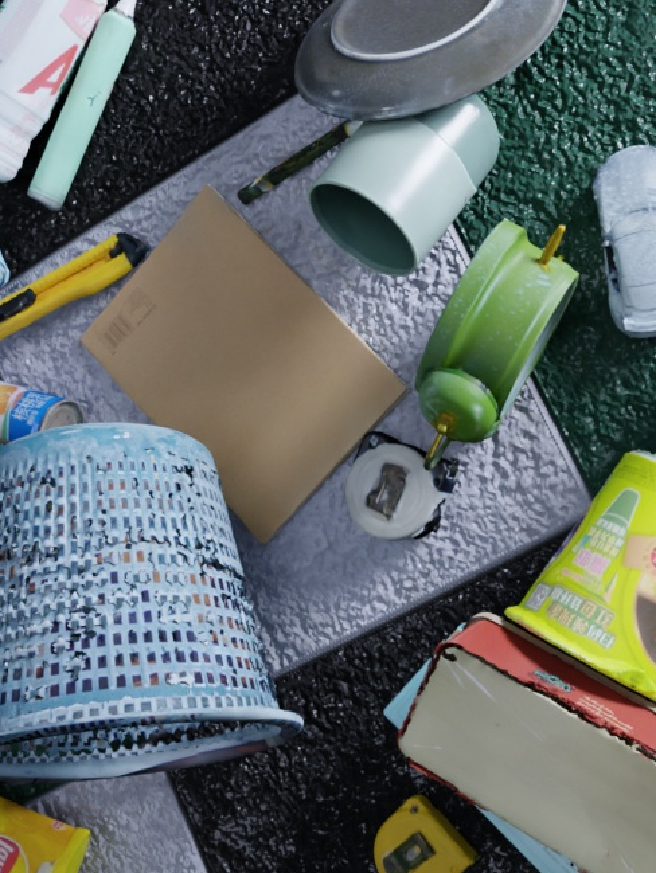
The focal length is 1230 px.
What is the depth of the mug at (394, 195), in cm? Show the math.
Edges: (475, 94), (350, 255)
Actual size ~ 12.9 cm
Size in the image = sqrt((475 - 350)**2 + (255 - 94)**2) = 204 px
Distance from the camera = focal length * actual size / size in the image = 1230 * 12.9 / 204 = 77.8 cm
